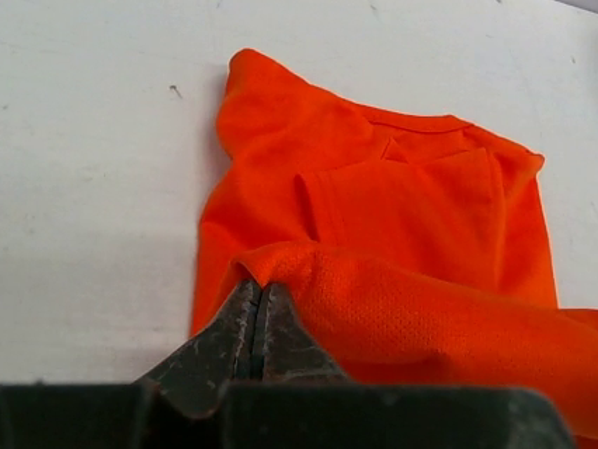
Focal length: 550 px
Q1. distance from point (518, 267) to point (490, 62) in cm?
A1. 17.8

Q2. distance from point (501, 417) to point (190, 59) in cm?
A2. 32.5

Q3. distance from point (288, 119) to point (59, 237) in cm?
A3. 14.0

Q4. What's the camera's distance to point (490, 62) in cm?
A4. 43.3

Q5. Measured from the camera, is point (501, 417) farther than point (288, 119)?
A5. no

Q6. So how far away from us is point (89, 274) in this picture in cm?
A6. 25.7

